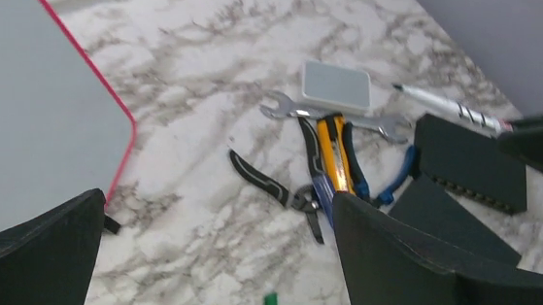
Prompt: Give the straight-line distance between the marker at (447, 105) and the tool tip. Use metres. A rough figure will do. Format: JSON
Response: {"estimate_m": 0.18}

